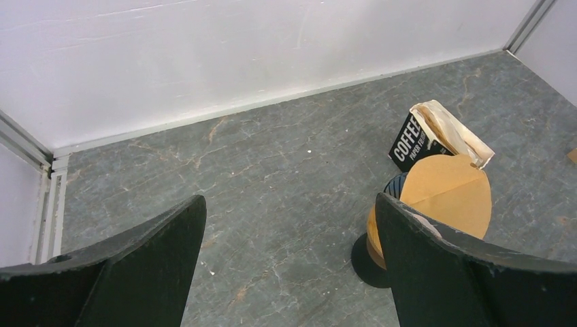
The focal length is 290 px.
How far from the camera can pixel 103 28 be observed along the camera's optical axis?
1.503 feet

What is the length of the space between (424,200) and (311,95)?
1.511ft

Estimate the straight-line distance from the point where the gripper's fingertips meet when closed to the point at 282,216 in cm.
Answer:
37.8

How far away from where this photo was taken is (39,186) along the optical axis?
0.569 meters

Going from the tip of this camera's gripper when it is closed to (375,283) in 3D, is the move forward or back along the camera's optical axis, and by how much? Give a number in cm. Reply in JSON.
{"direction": "forward", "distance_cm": 30.0}

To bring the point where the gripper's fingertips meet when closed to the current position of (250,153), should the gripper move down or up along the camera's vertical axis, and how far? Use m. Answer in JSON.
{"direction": "up", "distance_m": 0.040}

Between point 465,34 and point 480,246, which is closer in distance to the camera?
point 480,246

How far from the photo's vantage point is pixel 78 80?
0.509 metres

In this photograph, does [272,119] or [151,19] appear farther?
[272,119]

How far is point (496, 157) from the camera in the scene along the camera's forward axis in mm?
597

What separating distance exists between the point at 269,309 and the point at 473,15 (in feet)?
2.541

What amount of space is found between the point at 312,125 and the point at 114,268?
1.900ft

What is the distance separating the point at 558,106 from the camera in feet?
2.227

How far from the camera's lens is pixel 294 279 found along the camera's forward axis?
1.516 ft

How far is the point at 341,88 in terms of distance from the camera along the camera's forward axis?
699mm

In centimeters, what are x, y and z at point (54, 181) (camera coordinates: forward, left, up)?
(56.1, 46.0, -3.3)

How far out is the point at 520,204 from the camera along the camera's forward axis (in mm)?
540

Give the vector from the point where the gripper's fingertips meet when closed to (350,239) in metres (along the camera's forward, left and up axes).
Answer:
(0.350, -0.098, -0.109)

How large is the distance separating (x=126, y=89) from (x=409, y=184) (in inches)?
20.90

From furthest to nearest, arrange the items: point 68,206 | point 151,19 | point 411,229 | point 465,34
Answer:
point 465,34 > point 68,206 > point 151,19 > point 411,229

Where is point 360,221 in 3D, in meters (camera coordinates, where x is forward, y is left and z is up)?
(0.517, -0.119, -0.099)

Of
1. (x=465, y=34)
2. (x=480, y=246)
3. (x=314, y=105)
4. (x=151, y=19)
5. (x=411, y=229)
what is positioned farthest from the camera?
(x=465, y=34)

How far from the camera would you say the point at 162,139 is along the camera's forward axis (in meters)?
0.609

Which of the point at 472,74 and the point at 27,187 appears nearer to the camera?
the point at 27,187

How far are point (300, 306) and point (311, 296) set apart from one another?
2.3 cm

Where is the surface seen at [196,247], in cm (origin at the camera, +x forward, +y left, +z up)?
(13.4, 4.4, -3.8)

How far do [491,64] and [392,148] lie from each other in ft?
1.437
